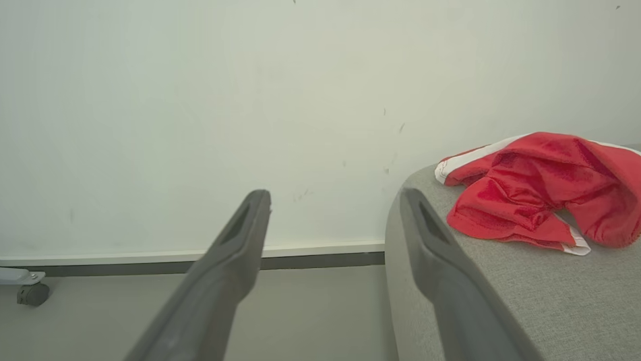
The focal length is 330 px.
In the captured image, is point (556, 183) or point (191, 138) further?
point (191, 138)

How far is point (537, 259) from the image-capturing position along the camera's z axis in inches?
11.20

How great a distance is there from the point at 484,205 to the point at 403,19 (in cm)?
38.3

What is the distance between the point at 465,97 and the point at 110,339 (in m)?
0.888

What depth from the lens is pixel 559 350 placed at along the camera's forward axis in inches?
8.41

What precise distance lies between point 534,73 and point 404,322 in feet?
1.656

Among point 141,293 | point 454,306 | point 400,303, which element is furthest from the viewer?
point 141,293

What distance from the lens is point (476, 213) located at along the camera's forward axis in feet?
1.104

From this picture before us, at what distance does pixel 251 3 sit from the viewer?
0.576m

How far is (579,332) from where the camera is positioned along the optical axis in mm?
218

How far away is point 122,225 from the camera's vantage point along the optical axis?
2.680ft

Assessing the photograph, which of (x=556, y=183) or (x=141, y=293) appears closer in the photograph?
(x=556, y=183)

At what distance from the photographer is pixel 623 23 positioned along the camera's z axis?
1.676 ft

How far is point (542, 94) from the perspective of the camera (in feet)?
1.897

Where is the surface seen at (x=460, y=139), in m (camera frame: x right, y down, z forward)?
(0.279, -0.083, 0.633)

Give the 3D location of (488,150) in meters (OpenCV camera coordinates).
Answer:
(0.203, -0.037, 0.379)

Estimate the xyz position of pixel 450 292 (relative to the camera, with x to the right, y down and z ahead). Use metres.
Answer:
(0.029, 0.025, 0.070)

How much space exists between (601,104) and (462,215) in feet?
1.567

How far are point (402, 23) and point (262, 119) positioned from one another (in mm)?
315

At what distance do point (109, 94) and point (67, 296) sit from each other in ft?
1.792

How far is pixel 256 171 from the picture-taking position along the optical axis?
71.4 centimetres

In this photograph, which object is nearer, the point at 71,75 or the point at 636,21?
the point at 636,21

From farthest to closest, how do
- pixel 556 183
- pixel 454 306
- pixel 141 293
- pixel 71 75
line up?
1. pixel 141 293
2. pixel 71 75
3. pixel 556 183
4. pixel 454 306
